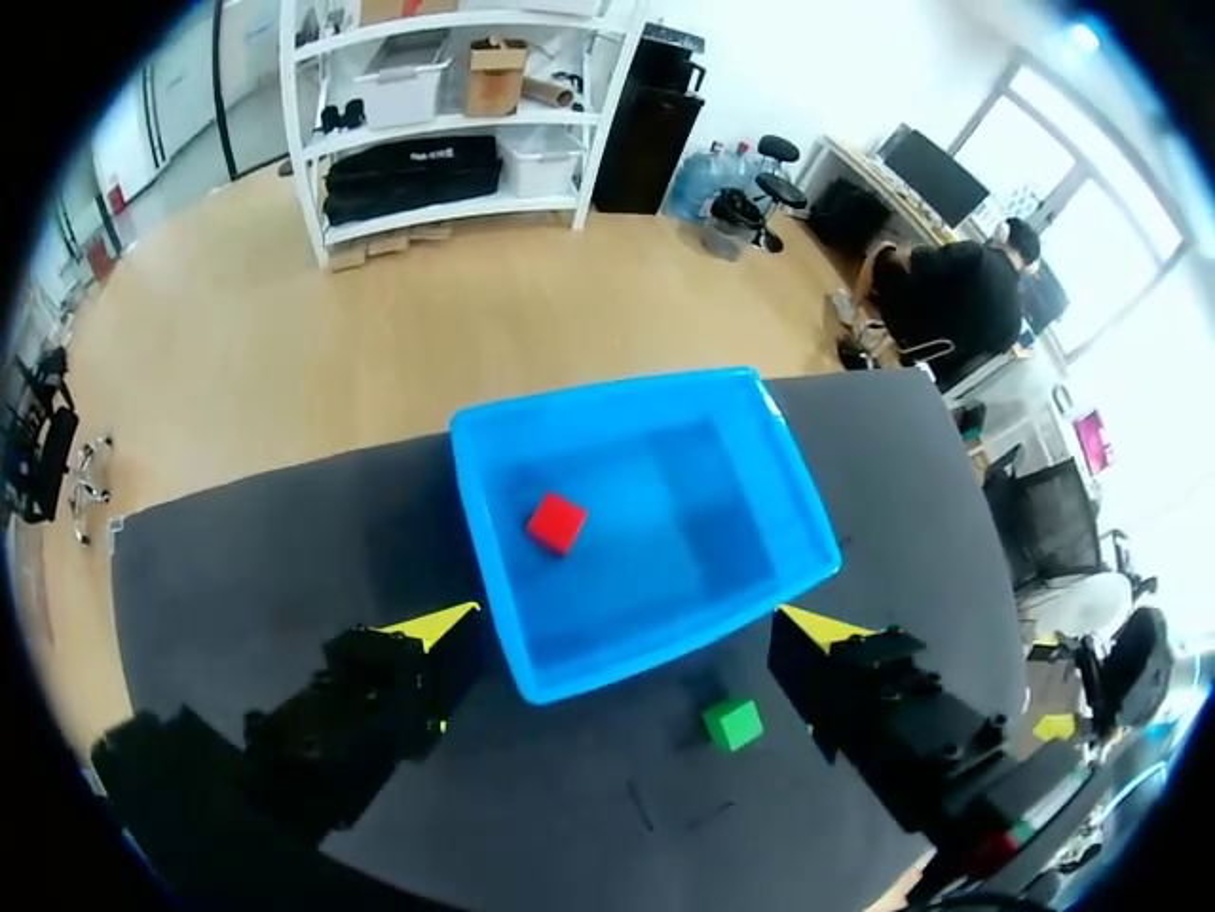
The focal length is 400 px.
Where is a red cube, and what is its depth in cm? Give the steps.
Position in the image: (555, 523)
Edges: (535, 512), (577, 534)
Span in the image = √((577 - 535)² + (534 - 512)²) = 47 px
Real span ≈ 3.0 cm
Depth = focal length × real span / span in the image = 400 × 3.0 / 47 = 25.5 cm
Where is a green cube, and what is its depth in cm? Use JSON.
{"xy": [731, 722], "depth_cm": 22.5}
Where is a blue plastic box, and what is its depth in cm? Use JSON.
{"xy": [707, 531], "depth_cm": 30.7}
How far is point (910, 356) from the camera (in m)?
1.347
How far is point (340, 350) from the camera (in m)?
1.027
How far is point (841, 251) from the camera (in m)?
2.195
